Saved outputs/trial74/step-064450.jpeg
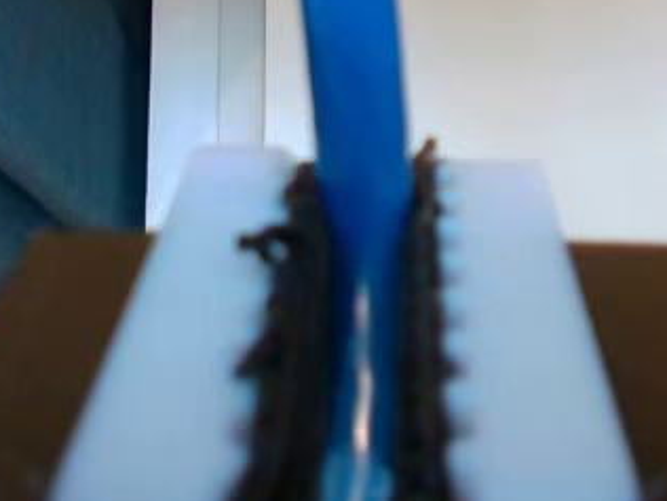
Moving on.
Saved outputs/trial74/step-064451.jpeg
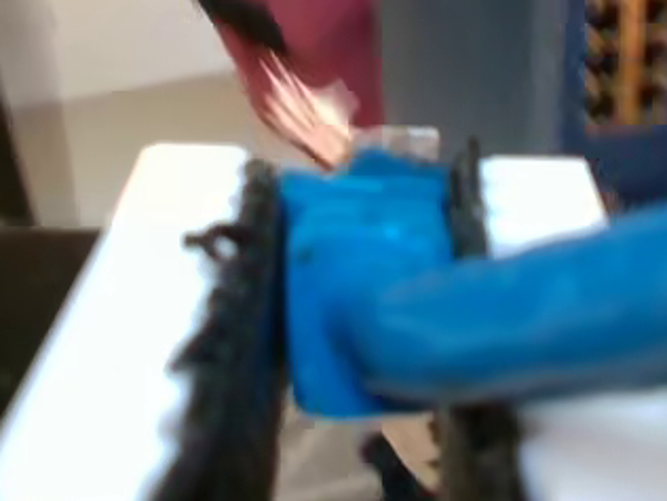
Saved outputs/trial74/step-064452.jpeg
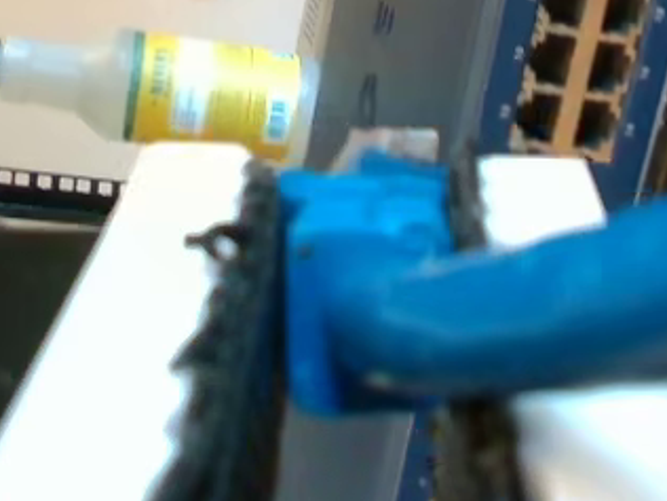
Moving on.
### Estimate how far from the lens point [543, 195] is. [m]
It's roughly 0.10 m from the lens.

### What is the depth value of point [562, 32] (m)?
Approximately 0.29 m.

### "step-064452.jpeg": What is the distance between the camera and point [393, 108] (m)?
Around 0.38 m.

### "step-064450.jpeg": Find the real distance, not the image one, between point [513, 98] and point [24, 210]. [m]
My estimate is 0.72 m.

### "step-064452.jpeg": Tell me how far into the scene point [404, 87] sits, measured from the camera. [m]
I'd say 0.37 m.

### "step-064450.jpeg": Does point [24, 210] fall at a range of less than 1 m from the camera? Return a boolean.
False

